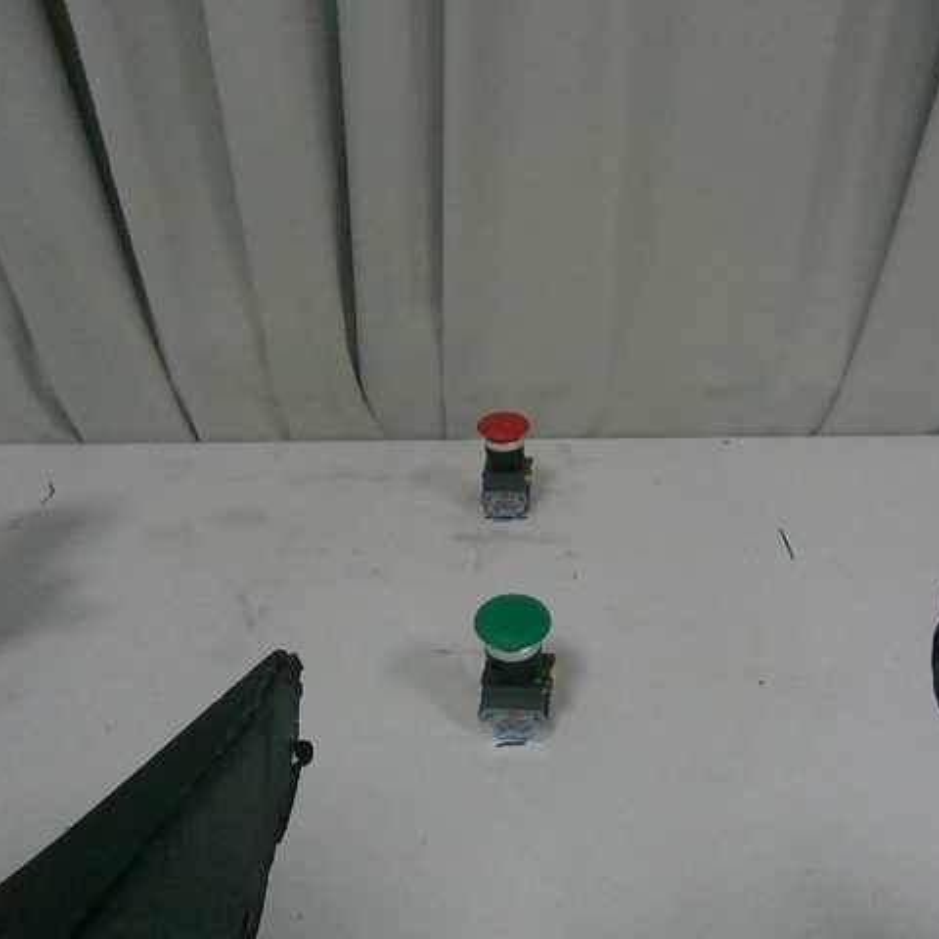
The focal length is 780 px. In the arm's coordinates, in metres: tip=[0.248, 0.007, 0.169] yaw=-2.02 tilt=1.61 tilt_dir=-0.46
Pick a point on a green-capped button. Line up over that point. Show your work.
Green-capped button: pixel (513, 621)
Going straight down, the gripper lands: below the image
Error right in the image ≈ -0.017 m
Error up in the image ≈ 0.231 m
Image right, in the arm's axes = (cos(yaw), sin(yaw)) = (cos(-2.02), sin(-2.02)) = (-0.434, -0.901)
Image up, in the arm's axes = (-sin(yaw), cos(yaw)) = (0.901, -0.434)
Move = error right × image right + error up × image up = -0.017 × (-0.434, -0.901) + 0.231 × (0.901, -0.434) = (0.216, -0.085) m
Goal = tip + move = (0.248, 0.007) + (0.216, -0.085) = (0.464, -0.078) m
Distance to move = √(0.216² + (-0.085)²) = 0.232 m
Lined up to begin with (within 0.02 m)? 0.232 ≥ 0.02, so no
